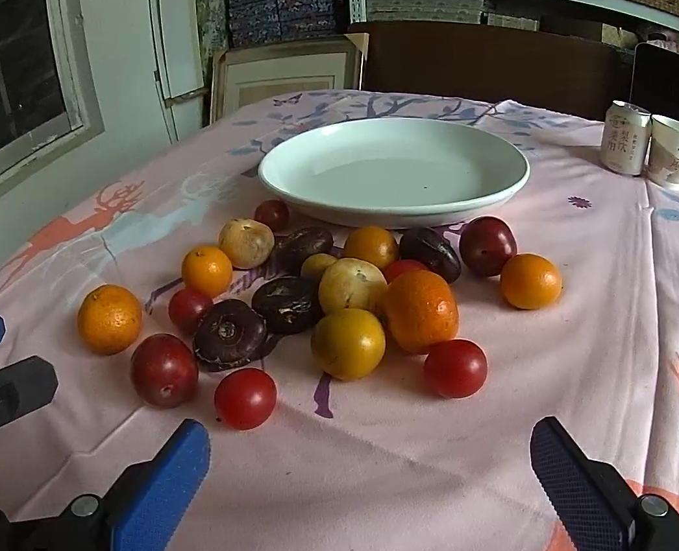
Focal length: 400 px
**The point at (63,274) further away than the point at (673,371)? Yes or no?**
Yes.

**From where this photo was taken, how far away is the point at (137,61), in mm?**
1183

**How much distance separates the camera from the point at (596,183), in mm?**
383

**What's the z-distance of the point at (266,532) from the camera, in mm?**
138

**Say whether the point at (583,345) is located less than 500mm from the camera that shot this. Yes or no?**
Yes.

